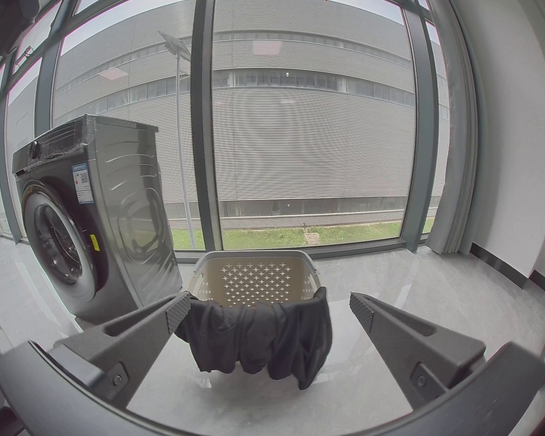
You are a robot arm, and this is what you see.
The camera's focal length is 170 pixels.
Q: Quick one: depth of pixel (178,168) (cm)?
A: 92.0cm.
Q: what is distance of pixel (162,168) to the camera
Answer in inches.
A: Somewhere near 35.8in.
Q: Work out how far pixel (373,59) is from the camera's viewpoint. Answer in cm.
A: I'd say 77.7cm.
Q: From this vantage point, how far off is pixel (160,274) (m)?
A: 0.654m, roughly.
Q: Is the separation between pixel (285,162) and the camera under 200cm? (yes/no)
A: yes
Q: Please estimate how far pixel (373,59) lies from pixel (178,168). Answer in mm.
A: The distance is about 1437mm.
